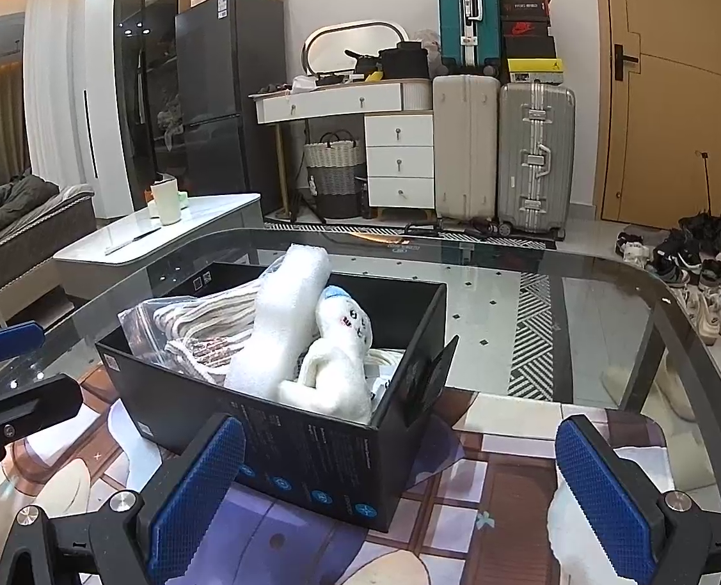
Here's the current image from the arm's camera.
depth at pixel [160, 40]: 2.03 metres
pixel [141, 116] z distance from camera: 2.33 metres
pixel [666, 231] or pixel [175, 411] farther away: pixel [666, 231]
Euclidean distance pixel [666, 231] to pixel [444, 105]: 1.47 metres
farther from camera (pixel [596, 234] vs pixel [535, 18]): pixel [596, 234]
